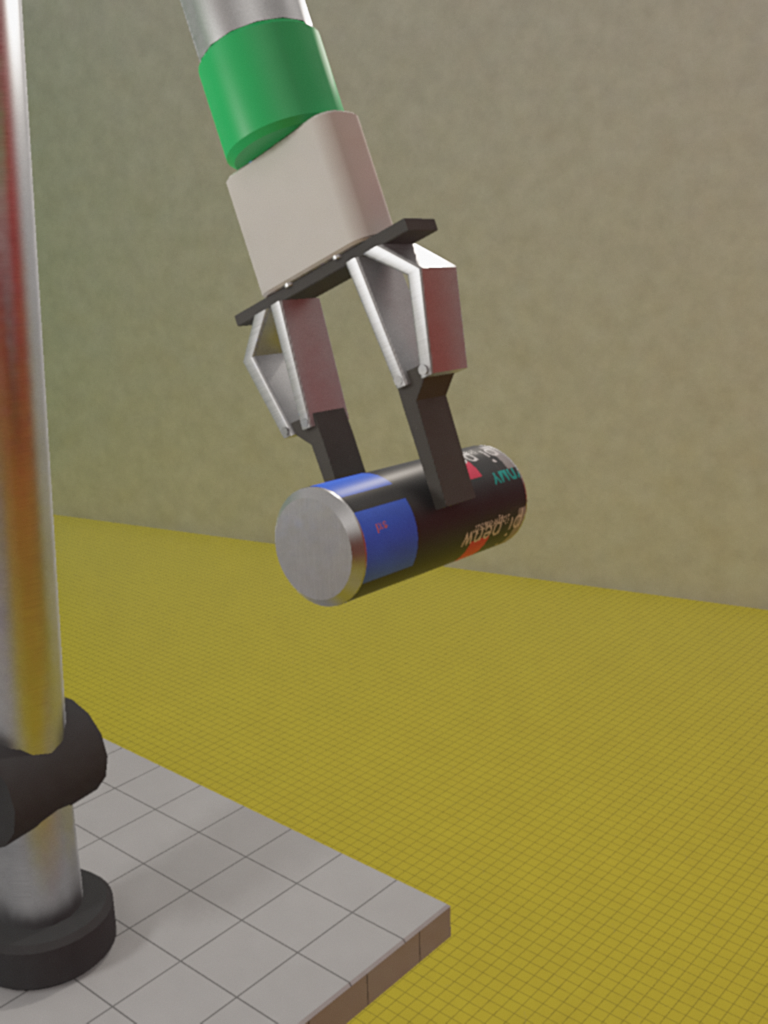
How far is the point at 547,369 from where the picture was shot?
3831mm

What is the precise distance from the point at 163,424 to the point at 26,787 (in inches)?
158.44

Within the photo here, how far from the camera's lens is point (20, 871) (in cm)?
72.8

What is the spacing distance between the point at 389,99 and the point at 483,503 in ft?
11.780

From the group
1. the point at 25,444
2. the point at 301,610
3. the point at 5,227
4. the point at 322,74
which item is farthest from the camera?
the point at 301,610

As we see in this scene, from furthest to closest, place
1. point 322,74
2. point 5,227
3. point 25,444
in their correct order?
point 25,444 > point 5,227 > point 322,74

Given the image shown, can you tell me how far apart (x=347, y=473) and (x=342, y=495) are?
0.075 meters

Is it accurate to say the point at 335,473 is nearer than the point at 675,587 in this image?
Yes

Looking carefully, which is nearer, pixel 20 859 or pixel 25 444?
pixel 25 444

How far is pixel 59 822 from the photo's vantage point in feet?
2.405

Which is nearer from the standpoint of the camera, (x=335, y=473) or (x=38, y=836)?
(x=335, y=473)

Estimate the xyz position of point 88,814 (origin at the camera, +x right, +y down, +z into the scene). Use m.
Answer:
(-0.251, 0.257, 0.943)

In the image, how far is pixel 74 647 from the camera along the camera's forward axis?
11.609ft

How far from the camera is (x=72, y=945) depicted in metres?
0.733

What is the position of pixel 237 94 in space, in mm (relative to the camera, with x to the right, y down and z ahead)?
(-67, -190, 506)

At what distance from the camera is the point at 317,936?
2.564 feet

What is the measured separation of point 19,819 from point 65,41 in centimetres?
430.1

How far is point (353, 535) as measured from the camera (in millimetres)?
463

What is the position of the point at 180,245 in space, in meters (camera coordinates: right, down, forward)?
(-0.799, -1.046, 4.357)

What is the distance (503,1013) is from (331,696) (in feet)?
4.338

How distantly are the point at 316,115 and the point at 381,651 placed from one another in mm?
3015

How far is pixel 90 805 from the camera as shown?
95.6cm

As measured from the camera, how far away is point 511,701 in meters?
3.096
